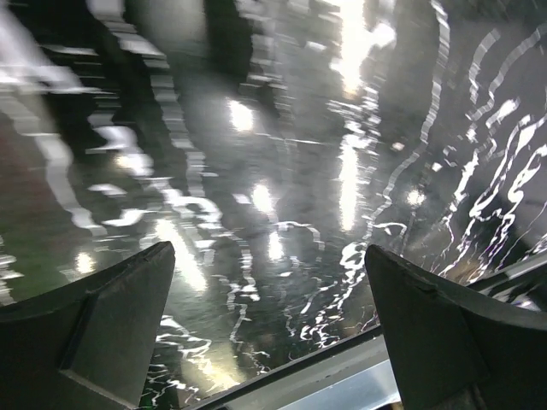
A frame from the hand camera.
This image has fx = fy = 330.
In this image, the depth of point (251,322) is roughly 29.8 cm.
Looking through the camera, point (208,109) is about 14.7 cm away.
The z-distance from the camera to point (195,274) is 22.3 cm.
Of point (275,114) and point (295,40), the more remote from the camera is point (275,114).
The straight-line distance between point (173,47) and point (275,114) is 5.5 cm.
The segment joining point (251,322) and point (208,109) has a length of 21.0 cm.
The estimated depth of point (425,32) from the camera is 15.8 cm.
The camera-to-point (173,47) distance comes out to 12.5 cm.
